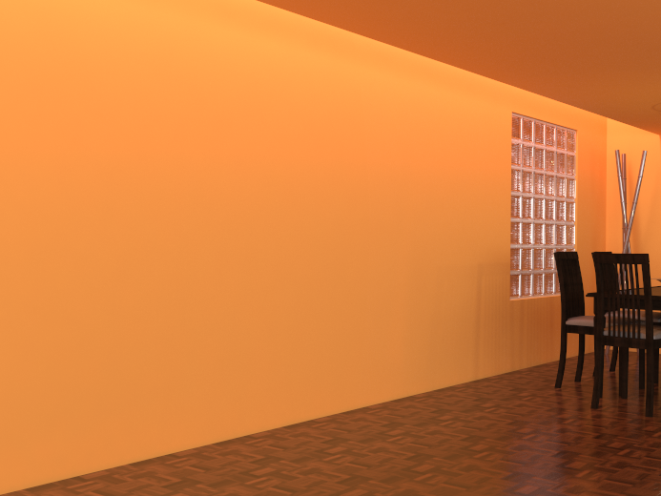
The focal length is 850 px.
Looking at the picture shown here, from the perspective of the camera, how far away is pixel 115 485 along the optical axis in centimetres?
291

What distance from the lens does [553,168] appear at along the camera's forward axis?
6.09m

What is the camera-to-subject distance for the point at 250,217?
3665 mm

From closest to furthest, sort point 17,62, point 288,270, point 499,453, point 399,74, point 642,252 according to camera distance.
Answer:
point 17,62
point 499,453
point 288,270
point 399,74
point 642,252

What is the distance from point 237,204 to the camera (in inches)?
142

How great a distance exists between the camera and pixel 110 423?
10.2 ft

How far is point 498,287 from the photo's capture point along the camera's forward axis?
5.42 metres

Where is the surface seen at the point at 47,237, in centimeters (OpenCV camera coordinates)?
(-97, -3, 291)

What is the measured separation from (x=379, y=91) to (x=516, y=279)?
191 cm

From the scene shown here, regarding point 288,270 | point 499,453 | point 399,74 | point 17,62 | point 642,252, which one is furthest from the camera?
point 642,252

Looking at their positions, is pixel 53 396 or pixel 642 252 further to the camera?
pixel 642 252

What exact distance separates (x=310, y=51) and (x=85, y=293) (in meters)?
1.62

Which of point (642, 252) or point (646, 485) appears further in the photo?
point (642, 252)

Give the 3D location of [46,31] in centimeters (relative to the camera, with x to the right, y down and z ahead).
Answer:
(-97, -74, 289)

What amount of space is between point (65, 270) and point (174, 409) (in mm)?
745

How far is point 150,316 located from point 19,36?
111 cm

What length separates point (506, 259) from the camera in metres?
5.51

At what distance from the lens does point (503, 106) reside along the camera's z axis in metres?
5.44

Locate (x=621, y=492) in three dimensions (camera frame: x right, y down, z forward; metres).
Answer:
(0.98, 0.83, 2.85)

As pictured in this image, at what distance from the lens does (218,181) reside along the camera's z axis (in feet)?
11.5

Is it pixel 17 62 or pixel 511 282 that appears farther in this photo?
pixel 511 282

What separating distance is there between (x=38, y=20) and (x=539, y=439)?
258 centimetres

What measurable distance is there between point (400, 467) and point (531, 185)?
315cm
